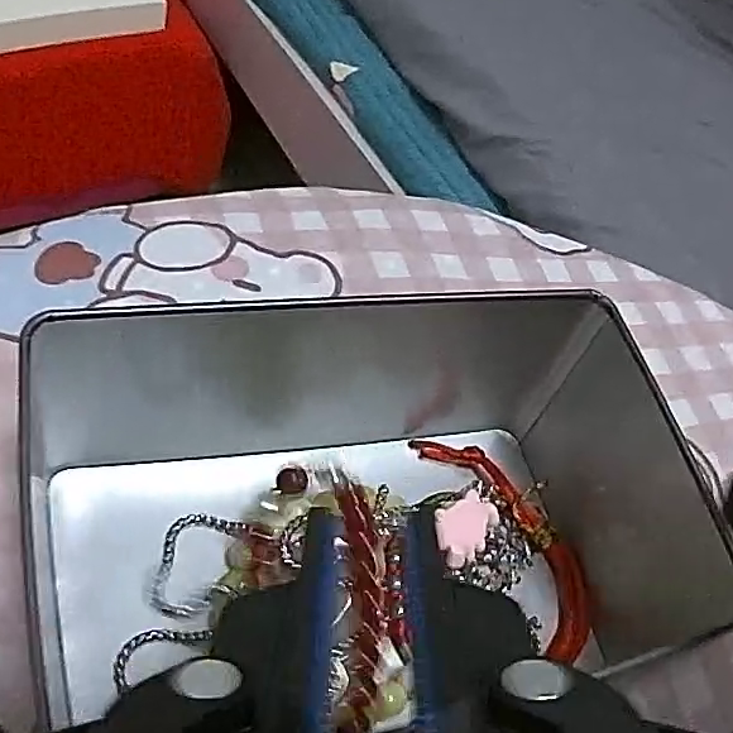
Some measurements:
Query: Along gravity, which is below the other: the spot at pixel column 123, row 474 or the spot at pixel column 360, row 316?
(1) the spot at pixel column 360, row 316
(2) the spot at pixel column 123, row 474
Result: (2)
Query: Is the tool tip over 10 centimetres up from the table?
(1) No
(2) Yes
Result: (1)
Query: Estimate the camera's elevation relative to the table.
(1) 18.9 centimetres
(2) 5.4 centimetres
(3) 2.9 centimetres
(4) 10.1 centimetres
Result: (1)
